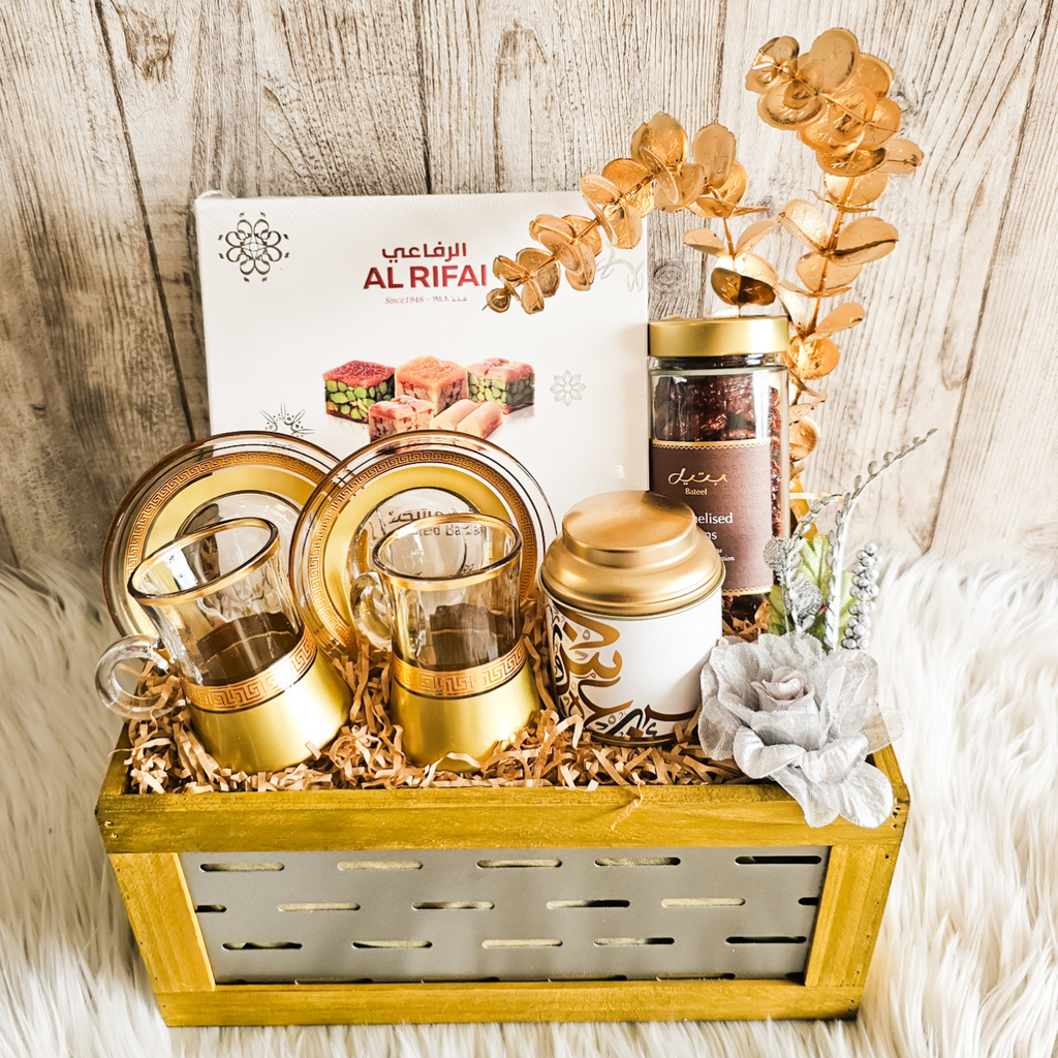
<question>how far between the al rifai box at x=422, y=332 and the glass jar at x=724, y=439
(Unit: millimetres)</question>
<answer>161</answer>
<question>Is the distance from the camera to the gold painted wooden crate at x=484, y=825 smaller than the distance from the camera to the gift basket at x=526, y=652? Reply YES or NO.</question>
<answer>YES</answer>
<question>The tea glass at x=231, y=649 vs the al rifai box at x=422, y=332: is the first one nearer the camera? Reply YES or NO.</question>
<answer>YES</answer>
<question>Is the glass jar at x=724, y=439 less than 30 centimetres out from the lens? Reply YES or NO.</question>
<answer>NO</answer>
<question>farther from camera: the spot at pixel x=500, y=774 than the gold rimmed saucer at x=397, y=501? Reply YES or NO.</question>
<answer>NO</answer>
